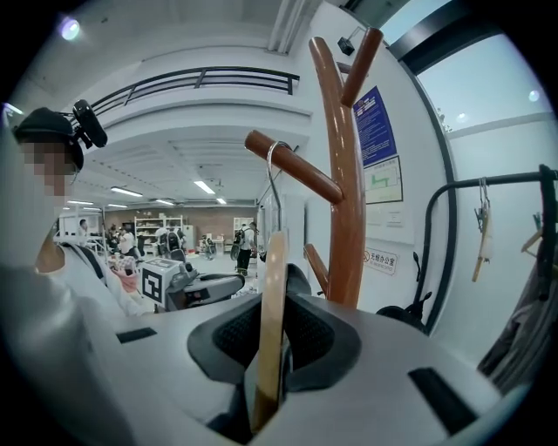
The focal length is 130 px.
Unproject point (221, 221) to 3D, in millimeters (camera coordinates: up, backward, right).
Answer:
(226, -5820, -2695)

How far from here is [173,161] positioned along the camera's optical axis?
1.860 m

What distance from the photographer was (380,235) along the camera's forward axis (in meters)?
0.556

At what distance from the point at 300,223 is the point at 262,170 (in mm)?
2181

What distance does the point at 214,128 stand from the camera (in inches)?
44.04

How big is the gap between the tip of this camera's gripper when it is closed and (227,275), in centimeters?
14.8

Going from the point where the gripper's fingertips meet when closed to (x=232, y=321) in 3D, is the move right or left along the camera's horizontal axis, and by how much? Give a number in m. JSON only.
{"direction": "left", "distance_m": 0.020}

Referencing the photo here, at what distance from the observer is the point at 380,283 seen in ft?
1.855

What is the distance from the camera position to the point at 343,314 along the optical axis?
0.217 ft

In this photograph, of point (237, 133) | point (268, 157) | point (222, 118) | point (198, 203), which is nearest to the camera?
point (268, 157)

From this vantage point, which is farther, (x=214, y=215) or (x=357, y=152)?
(x=214, y=215)

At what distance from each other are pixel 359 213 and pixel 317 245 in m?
1.121

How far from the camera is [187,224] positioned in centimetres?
550.1

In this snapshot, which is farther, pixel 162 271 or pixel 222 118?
pixel 222 118

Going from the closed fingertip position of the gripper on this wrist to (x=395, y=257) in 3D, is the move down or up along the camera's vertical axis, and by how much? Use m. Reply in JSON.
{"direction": "down", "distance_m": 0.093}

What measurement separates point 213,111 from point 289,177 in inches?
52.61

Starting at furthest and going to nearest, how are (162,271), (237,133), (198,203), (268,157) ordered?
(198,203) > (237,133) > (162,271) > (268,157)

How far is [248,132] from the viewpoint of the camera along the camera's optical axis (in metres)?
1.260

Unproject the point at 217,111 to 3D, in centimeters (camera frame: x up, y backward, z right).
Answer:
(122.3, -105.1, -65.0)

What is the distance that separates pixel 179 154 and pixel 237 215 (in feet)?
13.503

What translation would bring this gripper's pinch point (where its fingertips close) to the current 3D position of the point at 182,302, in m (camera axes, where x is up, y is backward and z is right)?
(-0.079, -0.072, -0.160)

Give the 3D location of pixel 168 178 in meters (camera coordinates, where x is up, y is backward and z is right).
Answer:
(1.380, -2.976, -3.136)

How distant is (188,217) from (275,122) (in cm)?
606.1

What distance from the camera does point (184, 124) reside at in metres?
0.985

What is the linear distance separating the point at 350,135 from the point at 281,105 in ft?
5.213

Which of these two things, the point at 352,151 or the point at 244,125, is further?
the point at 244,125

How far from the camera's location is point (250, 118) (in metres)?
1.140
